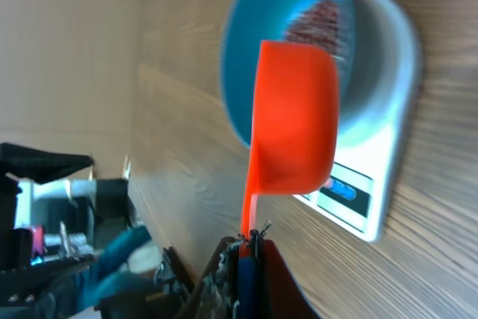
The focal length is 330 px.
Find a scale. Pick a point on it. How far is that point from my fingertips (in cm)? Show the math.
Where the fingertips would meet: pixel (255, 255), depth ≈ 9.5 cm
Scale: pixel (350, 201), depth ≈ 30.7 cm
Ahead = object depth - fingertip depth = 30.7 - 9.5 = 21.2 cm
Right of the fingertips ≈ 8.8 cm
Down from the fingertips ≈ 2.7 cm
Total distance = sqrt(ahead^2 + right^2 + down^2) = sqrt(21.2^2 + 8.8^2 + 2.7^2) = 23.1 cm
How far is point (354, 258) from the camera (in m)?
0.324
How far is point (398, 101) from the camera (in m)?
0.263
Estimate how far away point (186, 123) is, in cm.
67.4
